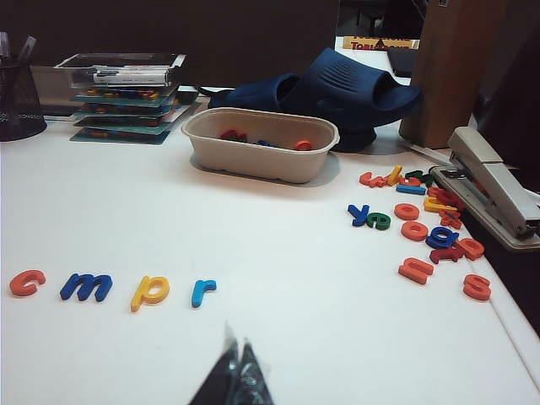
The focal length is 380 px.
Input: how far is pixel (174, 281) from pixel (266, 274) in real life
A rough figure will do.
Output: 7 centimetres
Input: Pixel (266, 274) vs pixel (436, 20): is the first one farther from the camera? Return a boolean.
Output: False
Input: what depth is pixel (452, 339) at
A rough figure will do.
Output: 27 centimetres
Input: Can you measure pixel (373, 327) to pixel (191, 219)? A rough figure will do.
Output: 20 centimetres
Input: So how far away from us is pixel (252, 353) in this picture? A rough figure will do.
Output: 26 centimetres
